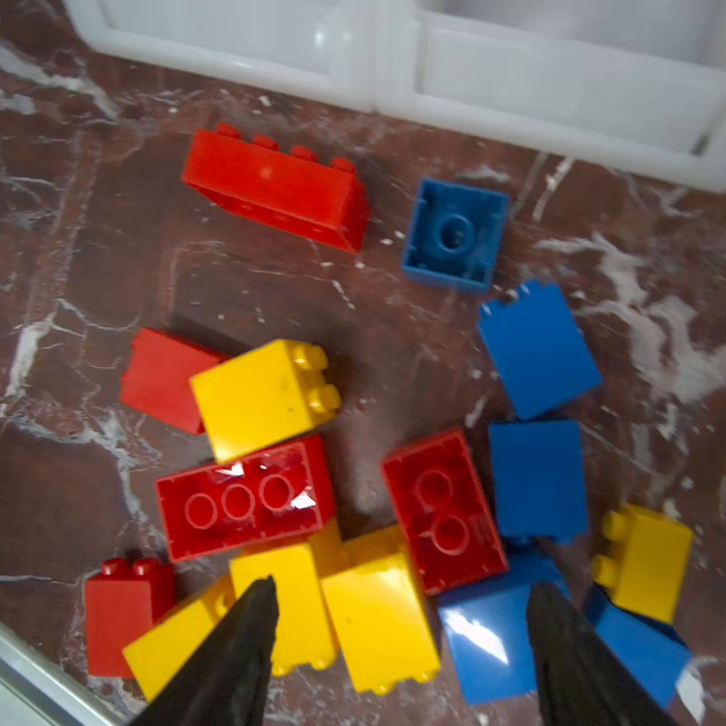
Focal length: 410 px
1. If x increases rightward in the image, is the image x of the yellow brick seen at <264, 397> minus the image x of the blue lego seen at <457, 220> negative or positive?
negative
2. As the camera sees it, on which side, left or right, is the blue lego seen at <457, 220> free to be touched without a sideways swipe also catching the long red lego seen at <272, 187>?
right
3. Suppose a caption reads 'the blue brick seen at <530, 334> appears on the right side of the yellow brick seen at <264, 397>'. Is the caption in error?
no
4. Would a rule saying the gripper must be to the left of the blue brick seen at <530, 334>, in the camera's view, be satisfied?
yes
